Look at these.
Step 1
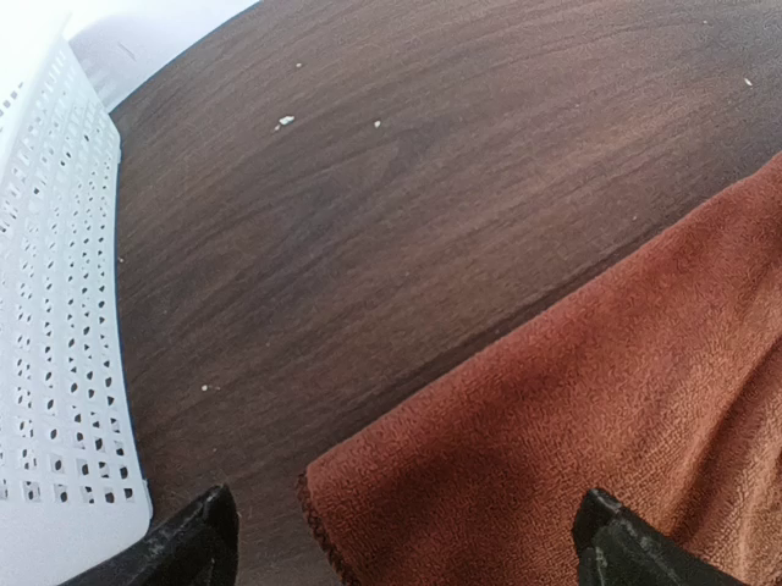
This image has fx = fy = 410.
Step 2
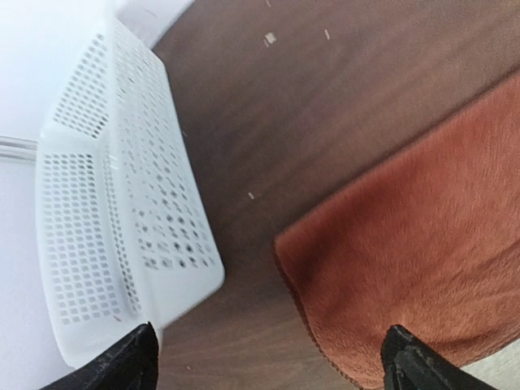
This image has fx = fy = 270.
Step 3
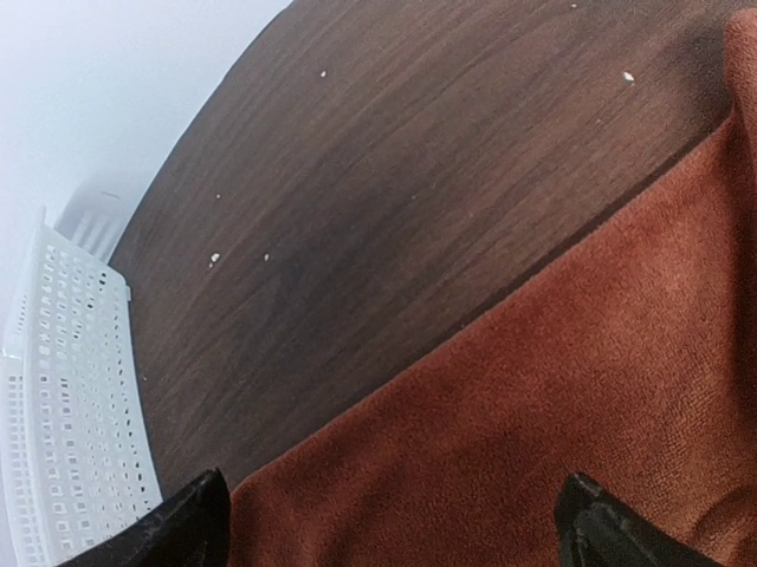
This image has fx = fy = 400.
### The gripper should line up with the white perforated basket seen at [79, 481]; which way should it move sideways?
Left.

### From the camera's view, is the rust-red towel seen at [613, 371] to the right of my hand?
Yes.

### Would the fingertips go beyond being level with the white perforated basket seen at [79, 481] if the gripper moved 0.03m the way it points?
No.

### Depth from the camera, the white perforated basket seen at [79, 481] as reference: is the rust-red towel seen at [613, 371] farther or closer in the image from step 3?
Closer.

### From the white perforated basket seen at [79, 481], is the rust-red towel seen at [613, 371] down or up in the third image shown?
Up.

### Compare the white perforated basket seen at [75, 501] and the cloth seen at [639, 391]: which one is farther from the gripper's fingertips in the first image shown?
The white perforated basket.

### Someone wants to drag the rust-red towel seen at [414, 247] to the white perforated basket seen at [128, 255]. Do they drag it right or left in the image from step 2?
Left.

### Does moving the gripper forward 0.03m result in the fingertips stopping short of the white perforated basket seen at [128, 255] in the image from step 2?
Yes.

